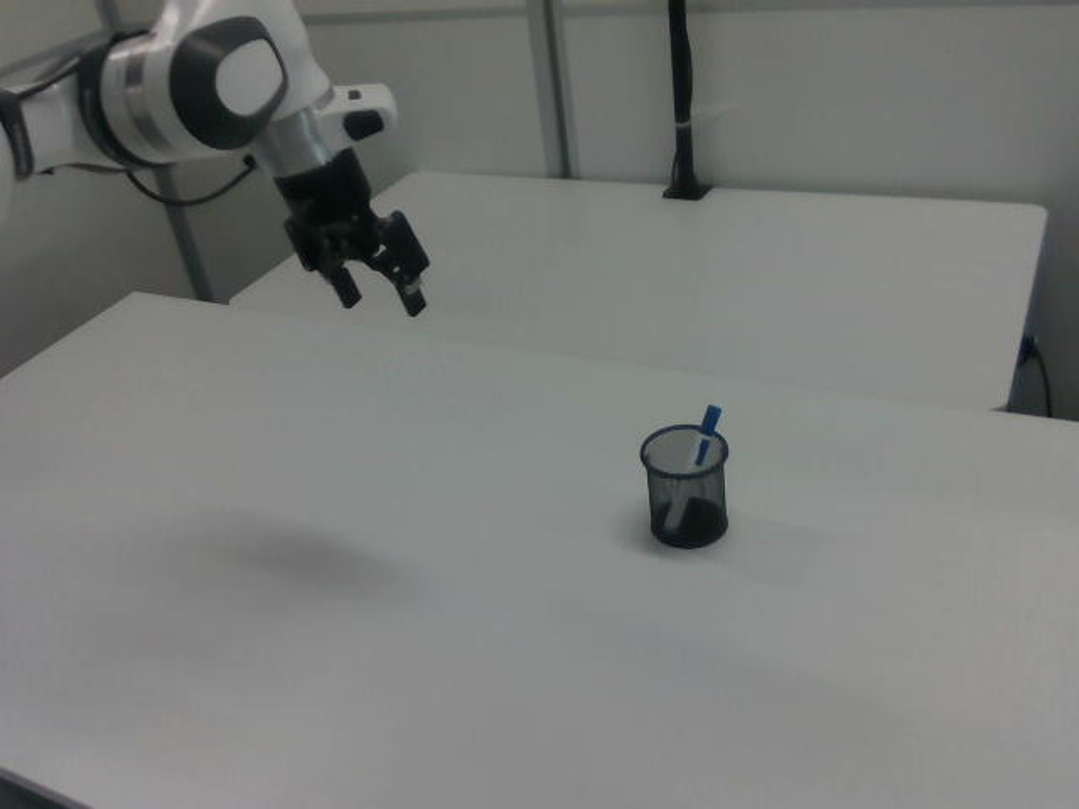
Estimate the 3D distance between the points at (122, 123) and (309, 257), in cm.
25.5
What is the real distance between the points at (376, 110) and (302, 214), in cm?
11.6
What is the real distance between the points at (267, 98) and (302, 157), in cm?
8.3
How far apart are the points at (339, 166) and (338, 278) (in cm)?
14.8
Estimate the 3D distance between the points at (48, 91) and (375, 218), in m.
0.278
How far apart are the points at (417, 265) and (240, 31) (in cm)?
25.0
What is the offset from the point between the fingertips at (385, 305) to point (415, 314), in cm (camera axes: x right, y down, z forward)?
3.4, 1.1, -3.5
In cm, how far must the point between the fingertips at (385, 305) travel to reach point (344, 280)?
5.1
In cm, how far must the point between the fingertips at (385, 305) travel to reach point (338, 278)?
5.4
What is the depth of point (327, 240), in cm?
94.4
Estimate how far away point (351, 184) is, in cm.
89.9
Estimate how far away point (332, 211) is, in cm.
89.9
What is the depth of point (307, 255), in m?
0.994
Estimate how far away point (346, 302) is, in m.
1.019
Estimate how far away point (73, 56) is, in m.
0.799
